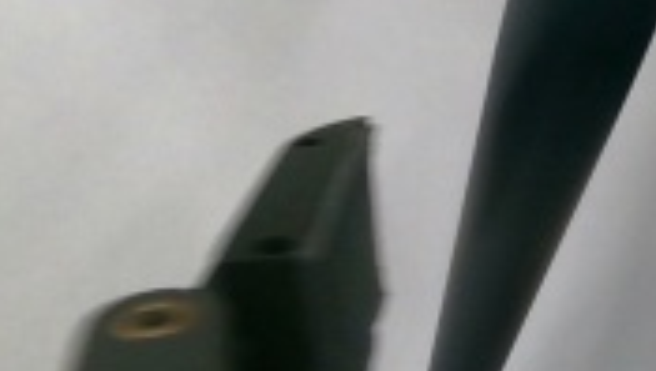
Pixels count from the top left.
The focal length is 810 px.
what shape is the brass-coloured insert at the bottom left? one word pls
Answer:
Round
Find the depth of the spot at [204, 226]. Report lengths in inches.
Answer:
approximately 7.2 inches
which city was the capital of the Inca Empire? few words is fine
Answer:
Cusco, in modern Peru
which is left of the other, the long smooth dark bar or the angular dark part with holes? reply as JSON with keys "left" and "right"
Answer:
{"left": "angular dark part with holes", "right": "long smooth dark bar"}
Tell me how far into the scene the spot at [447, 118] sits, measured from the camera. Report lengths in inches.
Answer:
approximately 7.9 inches
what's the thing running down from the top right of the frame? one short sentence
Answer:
It's a long, smooth, dark bar that narrows toward the bottom.
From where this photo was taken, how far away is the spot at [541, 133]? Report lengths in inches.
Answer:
approximately 3.4 inches
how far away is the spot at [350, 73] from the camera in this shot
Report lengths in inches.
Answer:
approximately 8.1 inches
